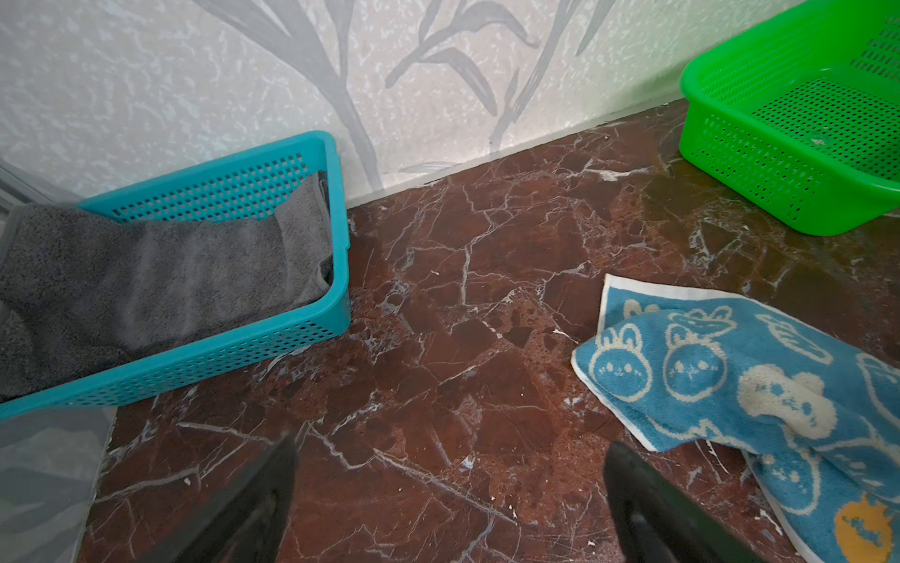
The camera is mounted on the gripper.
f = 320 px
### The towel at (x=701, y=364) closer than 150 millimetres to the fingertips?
no

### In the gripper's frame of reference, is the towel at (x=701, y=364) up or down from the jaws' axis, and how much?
down 73 millimetres

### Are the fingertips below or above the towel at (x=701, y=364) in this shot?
below

